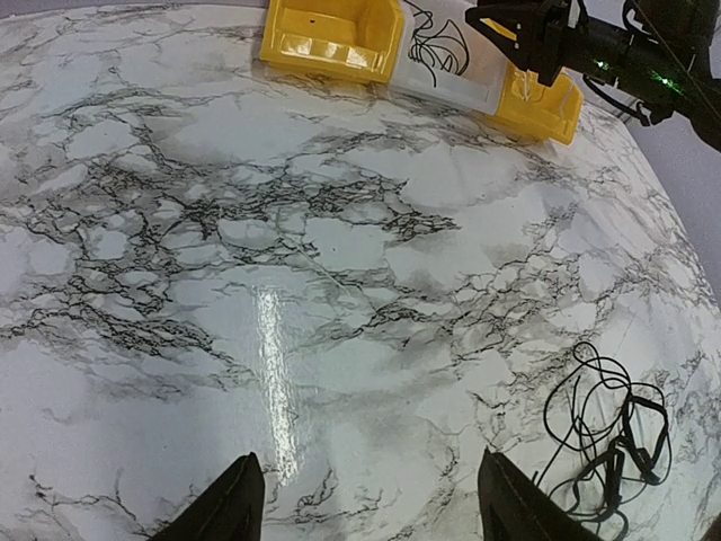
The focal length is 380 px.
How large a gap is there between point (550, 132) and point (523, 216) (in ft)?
0.447

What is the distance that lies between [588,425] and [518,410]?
7.9cm

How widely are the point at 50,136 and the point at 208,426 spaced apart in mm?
252

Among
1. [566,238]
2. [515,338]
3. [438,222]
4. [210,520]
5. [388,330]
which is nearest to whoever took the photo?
[210,520]

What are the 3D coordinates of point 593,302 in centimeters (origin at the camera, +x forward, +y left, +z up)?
(32.4, -21.8, -2.4)

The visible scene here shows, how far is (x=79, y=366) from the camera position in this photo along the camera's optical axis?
16.4cm

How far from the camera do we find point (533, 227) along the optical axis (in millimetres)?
337

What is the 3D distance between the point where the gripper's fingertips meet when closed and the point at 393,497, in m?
0.123

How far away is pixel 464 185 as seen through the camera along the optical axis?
1.076 feet

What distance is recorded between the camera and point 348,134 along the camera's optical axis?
307 millimetres

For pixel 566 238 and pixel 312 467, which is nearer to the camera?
pixel 312 467

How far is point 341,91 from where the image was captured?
333 mm

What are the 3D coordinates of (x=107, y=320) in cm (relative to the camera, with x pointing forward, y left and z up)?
(18.1, 14.8, -2.4)

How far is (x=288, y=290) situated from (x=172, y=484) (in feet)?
0.431

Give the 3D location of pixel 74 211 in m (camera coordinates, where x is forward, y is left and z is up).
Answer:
(0.198, 0.194, 0.044)

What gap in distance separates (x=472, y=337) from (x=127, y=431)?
22.5 cm

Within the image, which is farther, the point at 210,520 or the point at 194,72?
the point at 194,72

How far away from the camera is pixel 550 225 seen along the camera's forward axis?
0.349 m

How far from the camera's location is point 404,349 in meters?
0.237

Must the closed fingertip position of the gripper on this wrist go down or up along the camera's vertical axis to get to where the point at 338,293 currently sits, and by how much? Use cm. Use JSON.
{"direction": "up", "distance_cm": 4.3}

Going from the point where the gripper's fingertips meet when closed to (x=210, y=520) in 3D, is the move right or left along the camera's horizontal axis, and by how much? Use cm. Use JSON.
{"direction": "left", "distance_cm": 3.2}

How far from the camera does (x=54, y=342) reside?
0.535 ft

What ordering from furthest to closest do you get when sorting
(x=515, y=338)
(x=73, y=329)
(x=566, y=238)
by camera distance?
(x=566, y=238), (x=515, y=338), (x=73, y=329)

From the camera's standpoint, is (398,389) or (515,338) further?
(515,338)

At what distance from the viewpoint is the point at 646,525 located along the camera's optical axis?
0.764 ft

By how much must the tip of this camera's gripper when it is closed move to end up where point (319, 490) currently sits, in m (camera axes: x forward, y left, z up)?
(0.089, 0.027, -0.061)

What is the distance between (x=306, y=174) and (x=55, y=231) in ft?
0.606
